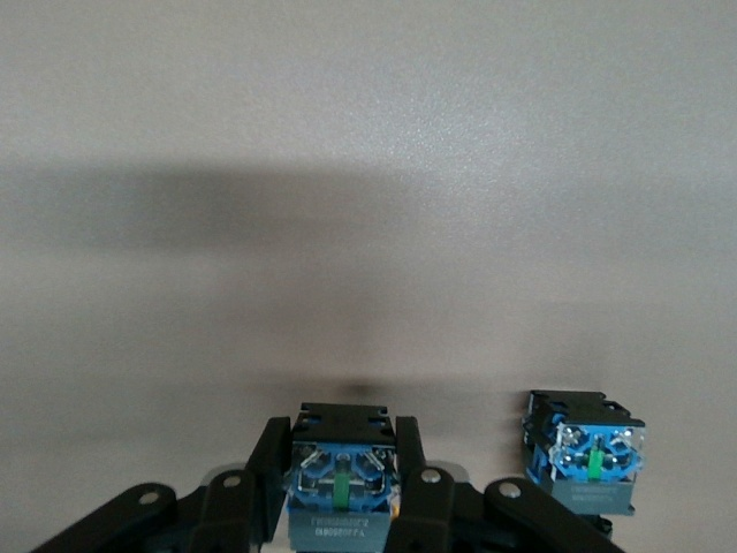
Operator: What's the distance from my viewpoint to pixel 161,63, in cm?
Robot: It's about 15.1 centimetres away.
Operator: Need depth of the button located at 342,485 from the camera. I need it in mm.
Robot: Close to 145 millimetres.
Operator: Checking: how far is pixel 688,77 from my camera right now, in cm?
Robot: Maybe 16.3 centimetres.
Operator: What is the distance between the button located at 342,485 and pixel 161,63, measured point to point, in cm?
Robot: That's roughly 15.4 centimetres.
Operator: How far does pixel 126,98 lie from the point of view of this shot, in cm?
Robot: About 15.2 centimetres.
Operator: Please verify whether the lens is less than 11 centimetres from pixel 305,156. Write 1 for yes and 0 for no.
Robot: 0
